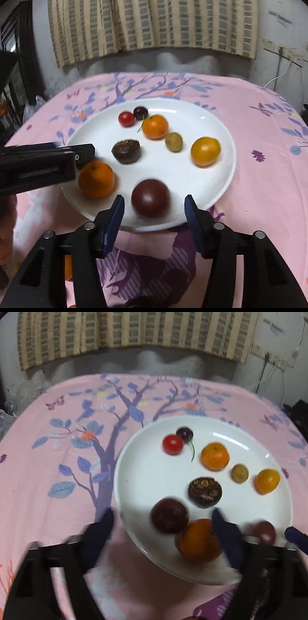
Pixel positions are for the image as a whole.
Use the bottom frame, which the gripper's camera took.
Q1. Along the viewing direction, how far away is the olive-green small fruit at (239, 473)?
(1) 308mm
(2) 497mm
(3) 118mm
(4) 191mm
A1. (4)

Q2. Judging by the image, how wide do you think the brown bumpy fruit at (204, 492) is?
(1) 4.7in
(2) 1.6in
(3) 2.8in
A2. (2)

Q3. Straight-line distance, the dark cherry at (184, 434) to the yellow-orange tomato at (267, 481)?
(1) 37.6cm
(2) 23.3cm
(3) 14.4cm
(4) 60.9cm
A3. (3)

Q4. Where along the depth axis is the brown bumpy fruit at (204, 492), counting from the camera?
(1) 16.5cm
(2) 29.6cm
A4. (1)

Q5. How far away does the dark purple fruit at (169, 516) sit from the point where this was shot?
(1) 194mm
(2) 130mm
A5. (2)

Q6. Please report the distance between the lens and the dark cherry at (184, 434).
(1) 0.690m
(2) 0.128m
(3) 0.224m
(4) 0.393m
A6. (3)

